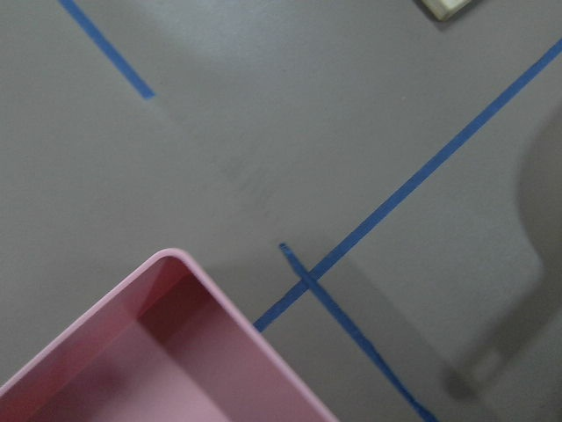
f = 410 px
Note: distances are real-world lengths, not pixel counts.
the spot at pixel (x=176, y=324) ↔ the spot at pixel (x=438, y=47) distance ... 34.4 centimeters
more remote of the spot at pixel (x=513, y=148) and the spot at pixel (x=176, y=324) ... The spot at pixel (x=513, y=148)
the spot at pixel (x=500, y=319) depth ... 35.3 centimeters
distance camera to the spot at pixel (x=152, y=178) ... 34.2 centimeters
larger camera distance the spot at pixel (x=10, y=134) or the spot at pixel (x=438, y=47) ... The spot at pixel (x=438, y=47)
the spot at pixel (x=147, y=143) camera range ... 34.6 centimeters
